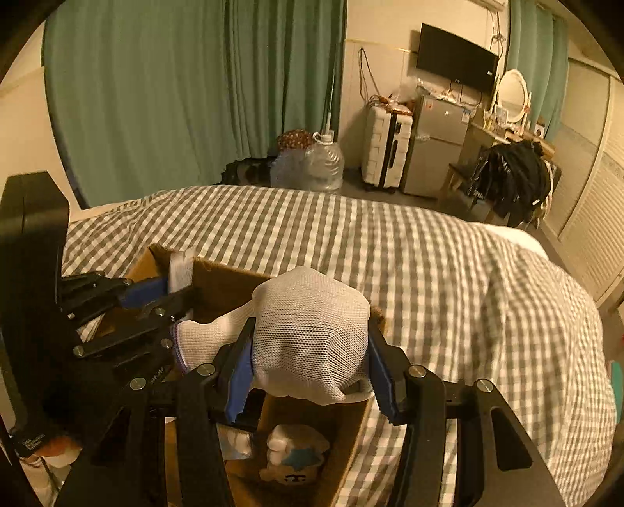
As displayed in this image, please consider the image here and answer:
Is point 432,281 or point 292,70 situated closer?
point 432,281

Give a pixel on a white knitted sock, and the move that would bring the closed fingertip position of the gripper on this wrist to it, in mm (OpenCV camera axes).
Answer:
(312, 331), offset (-1, -6, -29)

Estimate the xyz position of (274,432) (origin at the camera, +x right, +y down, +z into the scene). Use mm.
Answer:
(-30, 142, 161)

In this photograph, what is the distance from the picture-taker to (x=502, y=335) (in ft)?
0.634

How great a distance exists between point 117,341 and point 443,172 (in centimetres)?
194.9

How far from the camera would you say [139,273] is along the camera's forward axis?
7.17 inches

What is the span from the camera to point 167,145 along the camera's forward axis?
1010mm

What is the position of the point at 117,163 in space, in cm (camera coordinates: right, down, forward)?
(-81.6, -41.1, 70.4)

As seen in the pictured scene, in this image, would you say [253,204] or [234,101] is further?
[234,101]

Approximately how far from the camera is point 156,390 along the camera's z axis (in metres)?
0.062

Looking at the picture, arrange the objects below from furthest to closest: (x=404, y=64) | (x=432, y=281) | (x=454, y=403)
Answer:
1. (x=404, y=64)
2. (x=432, y=281)
3. (x=454, y=403)

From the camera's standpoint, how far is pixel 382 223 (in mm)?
341

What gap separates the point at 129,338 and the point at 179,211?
0.320 meters

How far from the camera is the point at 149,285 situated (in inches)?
5.94

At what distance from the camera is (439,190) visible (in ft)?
5.362

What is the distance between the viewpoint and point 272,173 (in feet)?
5.402

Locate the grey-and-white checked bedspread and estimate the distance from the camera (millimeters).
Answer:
(429,273), 272 millimeters

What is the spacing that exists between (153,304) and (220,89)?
79.57 inches

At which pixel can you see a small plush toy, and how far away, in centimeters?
(292, 460), 13.8 centimeters

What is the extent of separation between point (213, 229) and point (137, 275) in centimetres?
17.1
